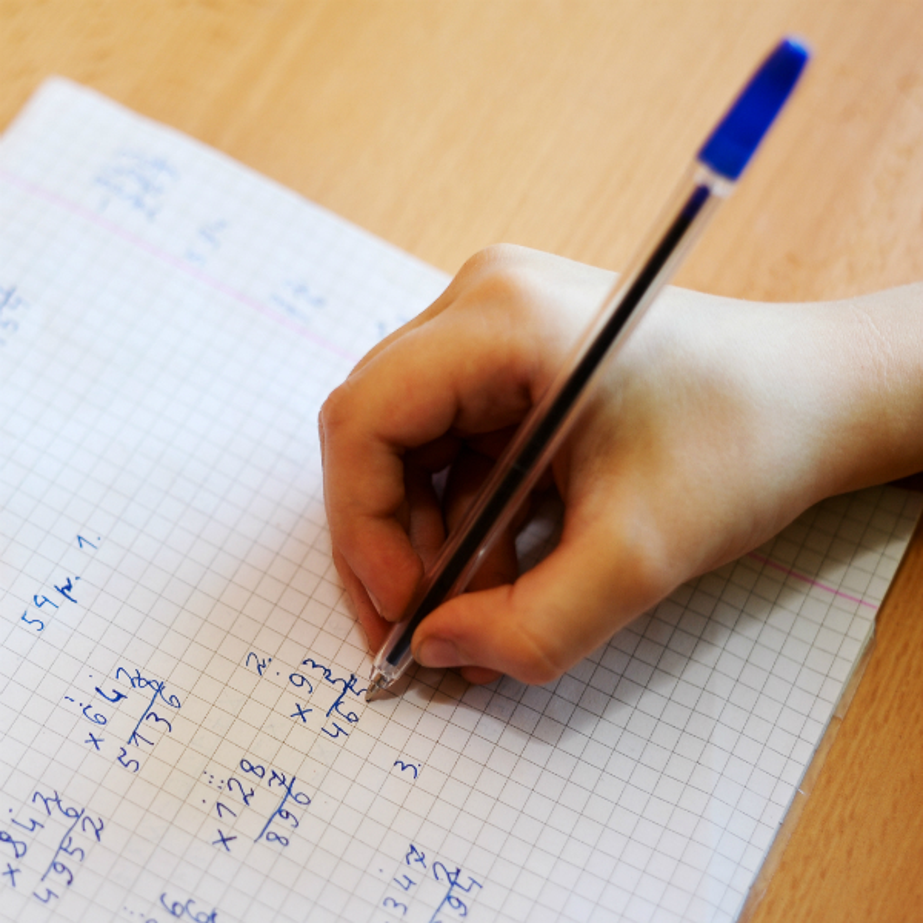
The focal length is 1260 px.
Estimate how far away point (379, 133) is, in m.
0.31
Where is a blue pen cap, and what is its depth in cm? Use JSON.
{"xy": [754, 109], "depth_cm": 19.5}
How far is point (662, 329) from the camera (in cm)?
24.1
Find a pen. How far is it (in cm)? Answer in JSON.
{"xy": [597, 348], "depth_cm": 21.6}
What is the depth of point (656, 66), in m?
0.32
